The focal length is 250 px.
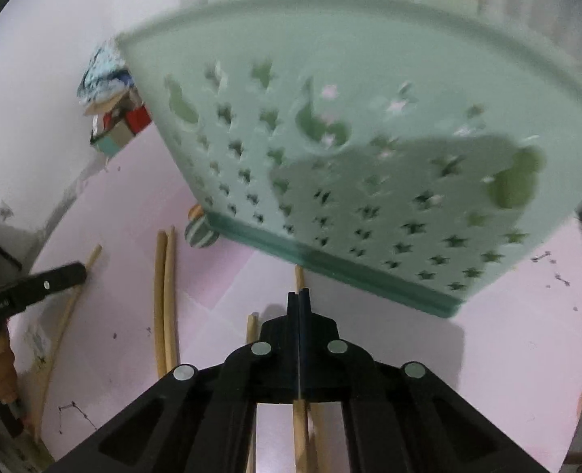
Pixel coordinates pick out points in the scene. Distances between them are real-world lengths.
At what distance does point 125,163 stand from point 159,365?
0.735ft

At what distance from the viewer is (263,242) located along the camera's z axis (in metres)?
0.147

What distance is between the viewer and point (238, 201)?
125 millimetres

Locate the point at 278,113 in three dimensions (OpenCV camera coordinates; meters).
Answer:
(-0.004, -0.039, 0.072)

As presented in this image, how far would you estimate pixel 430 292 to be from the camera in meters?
0.111

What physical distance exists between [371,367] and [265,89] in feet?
0.300

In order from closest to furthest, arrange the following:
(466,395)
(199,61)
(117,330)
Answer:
(199,61) → (466,395) → (117,330)

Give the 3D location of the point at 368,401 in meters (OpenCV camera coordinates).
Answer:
(0.020, 0.044, 0.053)

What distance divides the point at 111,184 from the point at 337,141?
0.837 ft

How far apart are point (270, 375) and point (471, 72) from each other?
99mm

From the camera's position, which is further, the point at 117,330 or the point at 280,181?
the point at 117,330

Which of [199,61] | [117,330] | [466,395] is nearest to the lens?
[199,61]

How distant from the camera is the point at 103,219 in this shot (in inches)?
7.45

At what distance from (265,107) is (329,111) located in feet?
0.070

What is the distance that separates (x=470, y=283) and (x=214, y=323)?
139 millimetres

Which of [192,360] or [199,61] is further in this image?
[192,360]

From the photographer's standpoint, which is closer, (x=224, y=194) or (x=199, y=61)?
(x=199, y=61)

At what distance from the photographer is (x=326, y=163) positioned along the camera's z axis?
8.1 centimetres

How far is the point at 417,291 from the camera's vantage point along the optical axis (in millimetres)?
115

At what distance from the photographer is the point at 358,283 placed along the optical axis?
0.134m

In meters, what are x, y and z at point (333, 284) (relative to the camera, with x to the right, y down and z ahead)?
(0.024, 0.028, 0.141)

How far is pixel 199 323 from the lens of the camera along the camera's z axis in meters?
0.135

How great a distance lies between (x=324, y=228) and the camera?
0.111 metres
